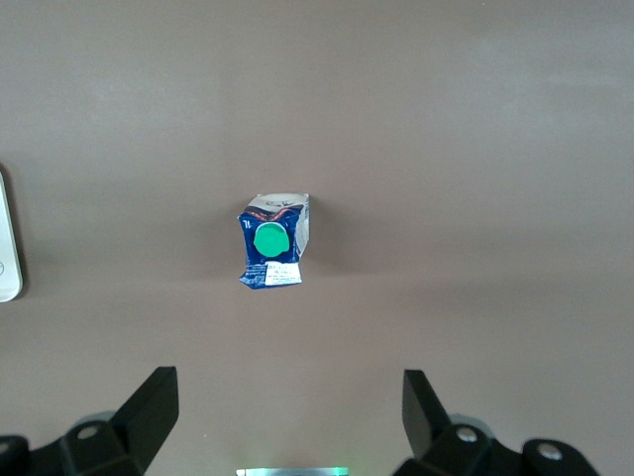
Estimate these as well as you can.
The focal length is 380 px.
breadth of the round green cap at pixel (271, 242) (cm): 3.3
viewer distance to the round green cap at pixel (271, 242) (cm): 37.2
